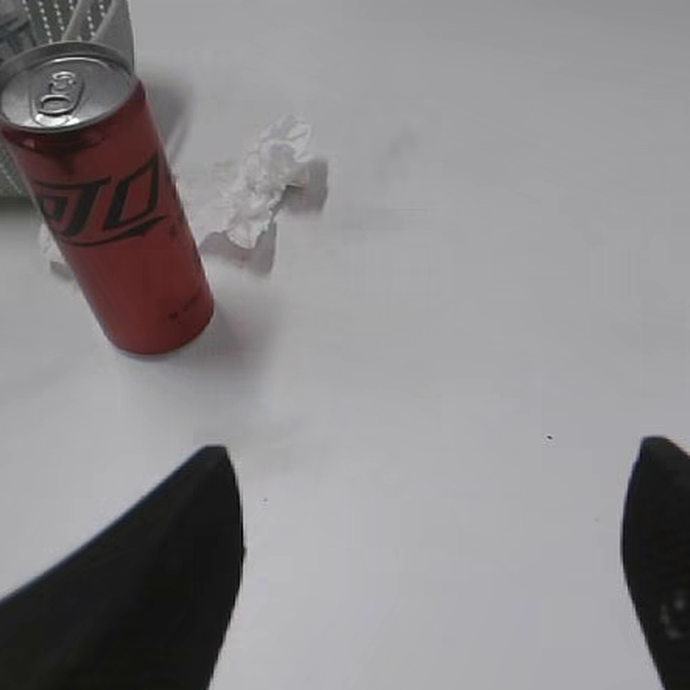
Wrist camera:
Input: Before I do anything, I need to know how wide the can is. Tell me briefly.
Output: The width of the can is 5.2 centimeters.
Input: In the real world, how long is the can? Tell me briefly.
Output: Tip to tip, the can measures about 14.5 centimeters.
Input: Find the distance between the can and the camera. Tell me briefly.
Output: From the viewpoint of this photo, the can is 28.1 centimeters away.
